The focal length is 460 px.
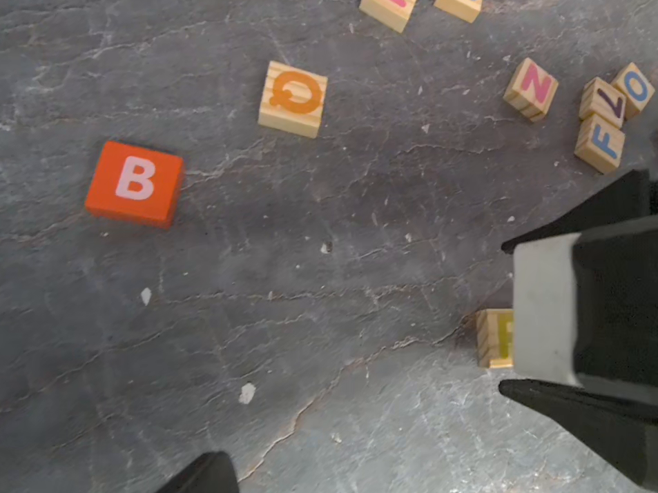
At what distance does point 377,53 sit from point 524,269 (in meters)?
0.215

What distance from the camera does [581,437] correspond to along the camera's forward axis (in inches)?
6.26

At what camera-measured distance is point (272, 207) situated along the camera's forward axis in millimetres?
254

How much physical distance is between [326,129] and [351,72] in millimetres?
41

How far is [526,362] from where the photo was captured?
103 mm

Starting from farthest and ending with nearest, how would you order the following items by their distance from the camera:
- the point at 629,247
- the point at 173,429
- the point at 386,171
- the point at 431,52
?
the point at 431,52, the point at 386,171, the point at 173,429, the point at 629,247

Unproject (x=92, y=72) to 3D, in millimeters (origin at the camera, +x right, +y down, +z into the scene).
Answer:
(-106, -78, 253)

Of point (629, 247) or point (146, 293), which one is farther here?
point (146, 293)

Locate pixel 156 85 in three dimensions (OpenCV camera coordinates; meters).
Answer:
(-0.080, -0.076, 0.257)

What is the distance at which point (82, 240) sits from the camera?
0.236 m

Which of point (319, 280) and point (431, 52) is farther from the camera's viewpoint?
point (431, 52)

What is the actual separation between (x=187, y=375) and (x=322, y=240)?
8.3cm

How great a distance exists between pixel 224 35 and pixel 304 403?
0.185 m

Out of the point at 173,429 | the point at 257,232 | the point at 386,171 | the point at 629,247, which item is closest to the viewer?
the point at 629,247

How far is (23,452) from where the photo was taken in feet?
0.714

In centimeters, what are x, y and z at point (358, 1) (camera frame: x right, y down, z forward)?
(2.0, -14.5, 29.0)

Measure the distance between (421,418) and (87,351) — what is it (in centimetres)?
15.1

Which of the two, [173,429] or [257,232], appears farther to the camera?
[257,232]

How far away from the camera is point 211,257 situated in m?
0.244

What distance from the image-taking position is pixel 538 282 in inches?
3.96

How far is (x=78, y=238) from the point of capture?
0.237m

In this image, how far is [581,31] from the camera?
326mm
